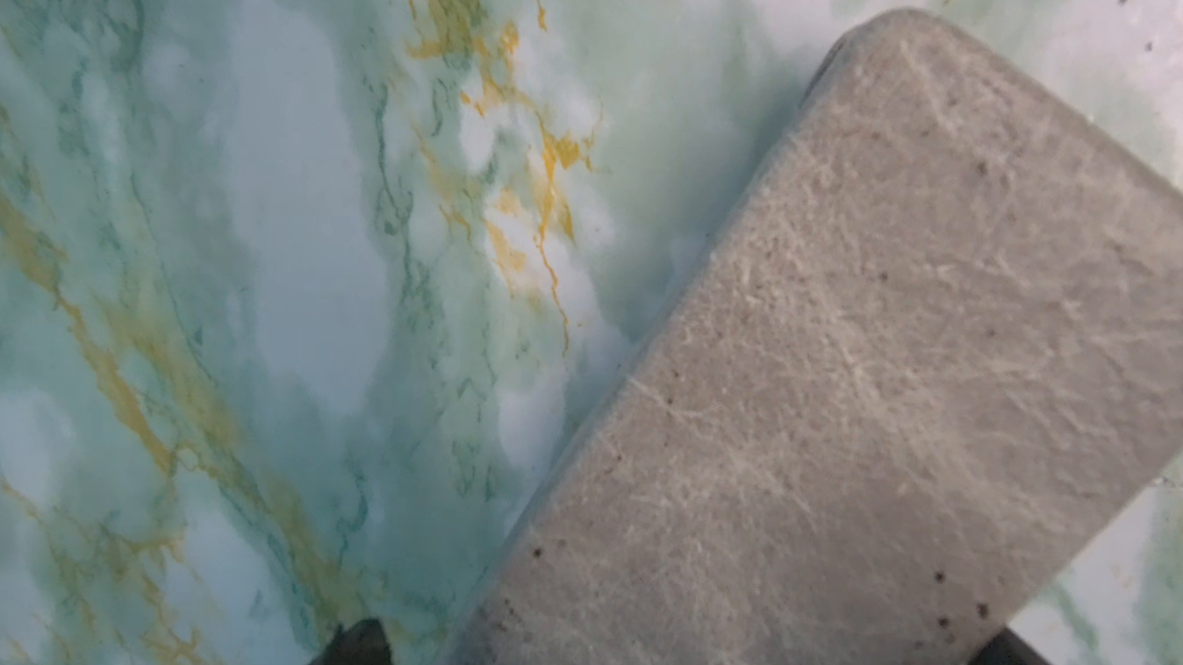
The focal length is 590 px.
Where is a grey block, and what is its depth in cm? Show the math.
Pixel: (969, 321)
Edge pixels: (624, 380), (974, 650)
Apparent size = sqrt((974 - 624)^2 + (650 - 380)^2) = 442 px
Actual size: about 6.3 cm
Distance = focal length * actual size / apparent size = 590 * 6.3 / 442 = 8.4 cm
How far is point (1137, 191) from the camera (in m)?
0.07
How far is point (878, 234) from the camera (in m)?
0.08
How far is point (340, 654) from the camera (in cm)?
7.9
